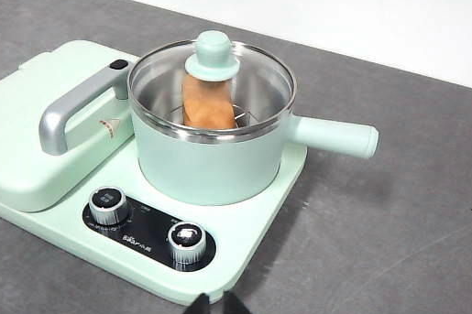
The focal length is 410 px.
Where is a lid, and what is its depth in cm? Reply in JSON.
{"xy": [214, 72], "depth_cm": 36.6}
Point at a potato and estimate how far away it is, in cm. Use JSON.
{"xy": [207, 104], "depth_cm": 38.2}
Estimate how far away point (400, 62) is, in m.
0.703
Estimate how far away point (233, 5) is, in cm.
77.8
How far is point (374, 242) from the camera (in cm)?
45.1
